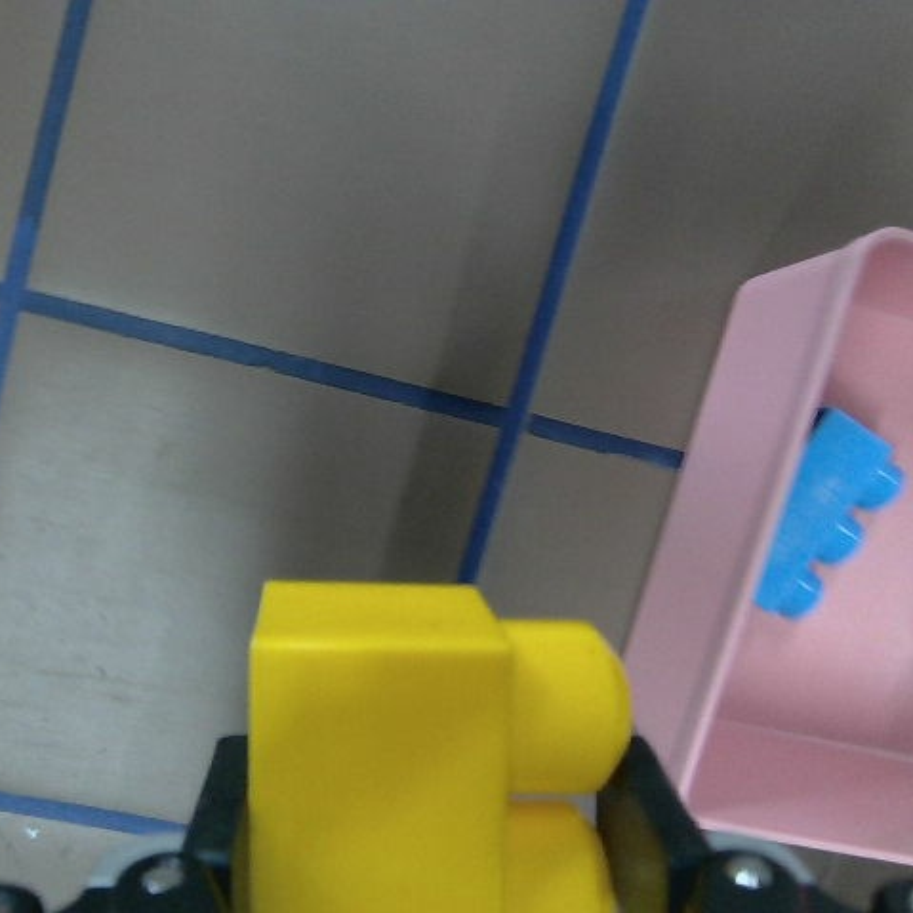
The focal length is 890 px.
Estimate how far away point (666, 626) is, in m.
0.414
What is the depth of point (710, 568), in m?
0.383
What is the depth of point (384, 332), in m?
0.414
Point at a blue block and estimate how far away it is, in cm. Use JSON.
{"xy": [847, 473], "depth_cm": 41.7}
